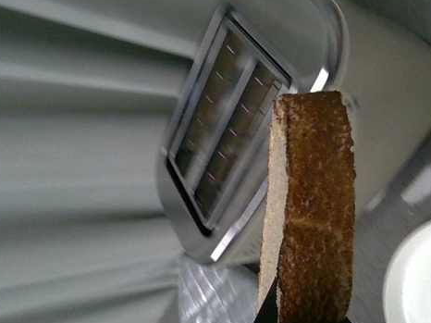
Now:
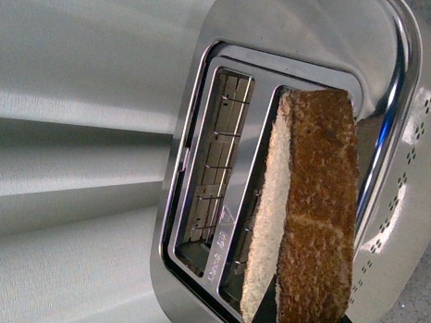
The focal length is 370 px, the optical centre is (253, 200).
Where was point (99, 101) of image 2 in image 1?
[141, 25]
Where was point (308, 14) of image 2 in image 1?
[285, 11]
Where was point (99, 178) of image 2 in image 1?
[132, 86]
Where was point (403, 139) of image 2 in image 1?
hidden
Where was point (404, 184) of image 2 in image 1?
hidden
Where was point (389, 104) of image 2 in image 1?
hidden
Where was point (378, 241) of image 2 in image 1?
hidden
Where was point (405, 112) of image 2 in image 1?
hidden
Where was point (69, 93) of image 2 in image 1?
[119, 16]
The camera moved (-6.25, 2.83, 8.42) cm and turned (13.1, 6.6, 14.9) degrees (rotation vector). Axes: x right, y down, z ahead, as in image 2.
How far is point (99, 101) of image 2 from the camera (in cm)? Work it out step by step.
Same point in image 1: (141, 25)
Lens distortion: small
Without the rotation = (141, 25) rotated by (-13.1, -6.6, -14.9) degrees = (72, 152)
Parallax in y = 152 - 101 = 51 px
Pixels from centre = 152 - 200 = -48 px
Depth = (focal length · move down - pixels from centre · move ahead) / parallax = (370 · 2.83 - (-48) · 8.42) / 51 = (1047.1 - (-404.16)) / 51 = 1451.26 / 51 = 28.5 cm
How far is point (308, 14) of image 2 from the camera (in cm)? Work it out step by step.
Same point in image 1: (285, 11)
Lens distortion: small
Without the rotation = (285, 11) rotated by (-13.1, -6.6, -14.9) degrees = (206, 110)
Parallax in x = 206 - 308 = -102 px
Pixels from centre = 206 - 253 = -47 px
Depth = (focal length · move right - pixels from centre · move ahead) / parallax = (370 · (-6.25) - (-47) · 8.42) / (-102) = (-2312.5 - (-395.74)) / (-102) = -1916.76 / (-102) = 18.8 cm
